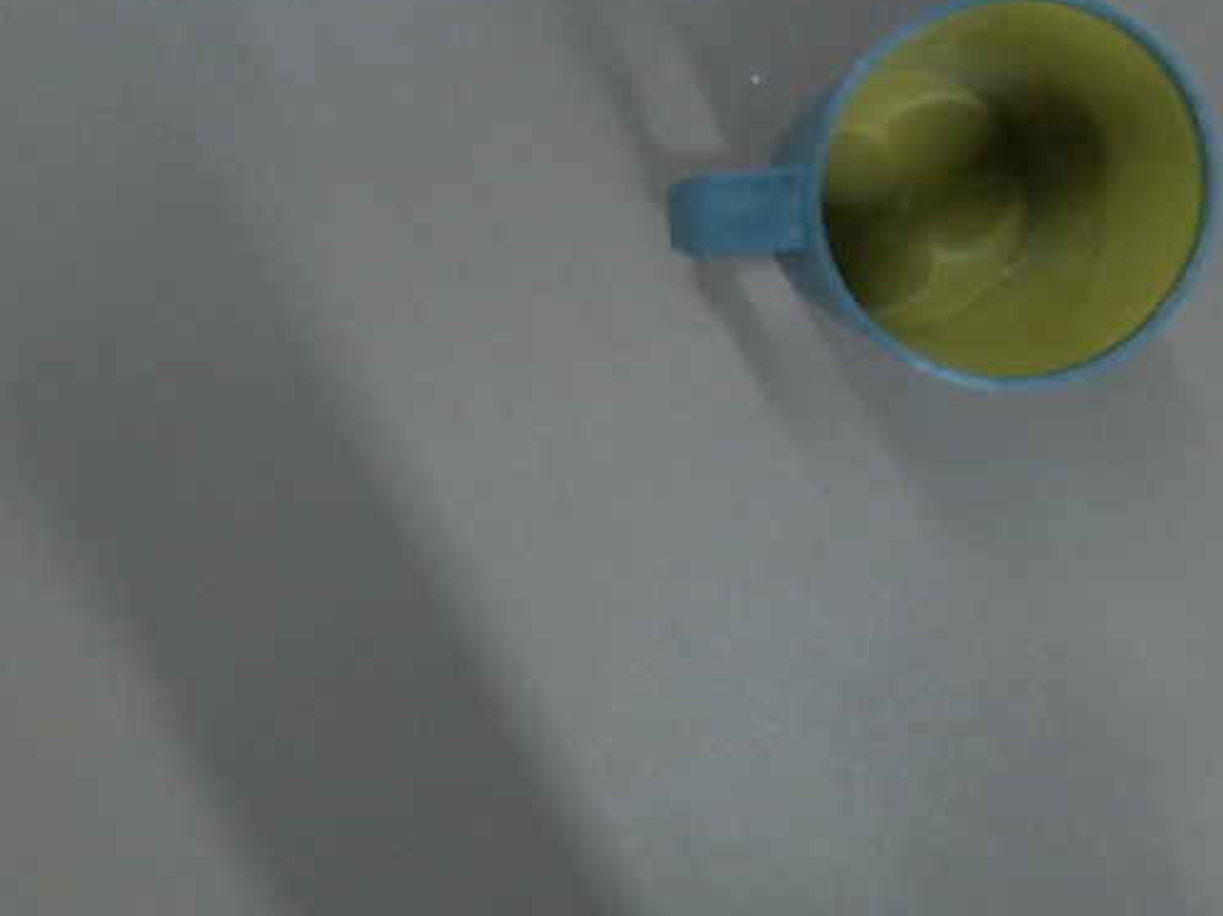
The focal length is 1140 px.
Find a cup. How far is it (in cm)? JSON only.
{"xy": [996, 199], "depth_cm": 32.6}
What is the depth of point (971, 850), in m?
0.346
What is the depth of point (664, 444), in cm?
33.5
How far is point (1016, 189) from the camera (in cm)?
32.6
